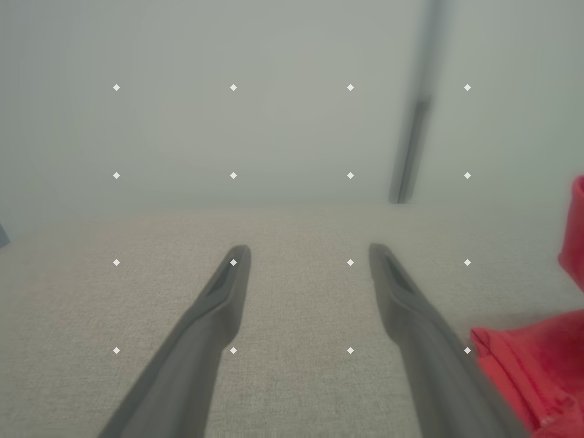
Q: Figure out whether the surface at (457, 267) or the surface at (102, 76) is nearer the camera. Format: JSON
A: {"result": "surface at (457, 267)"}
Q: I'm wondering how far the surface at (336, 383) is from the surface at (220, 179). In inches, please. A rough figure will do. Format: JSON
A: {"result_in": 22}
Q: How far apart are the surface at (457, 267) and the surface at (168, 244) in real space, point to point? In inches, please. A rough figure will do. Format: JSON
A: {"result_in": 13}
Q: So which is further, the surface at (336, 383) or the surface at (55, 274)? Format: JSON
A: {"result": "surface at (55, 274)"}
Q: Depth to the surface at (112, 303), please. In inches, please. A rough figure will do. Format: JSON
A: {"result_in": 10}
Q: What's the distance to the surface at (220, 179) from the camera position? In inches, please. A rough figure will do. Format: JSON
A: {"result_in": 27}
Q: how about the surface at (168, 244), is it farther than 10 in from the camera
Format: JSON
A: {"result": true}
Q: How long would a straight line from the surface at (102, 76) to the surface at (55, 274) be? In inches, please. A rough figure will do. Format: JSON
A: {"result_in": 16}
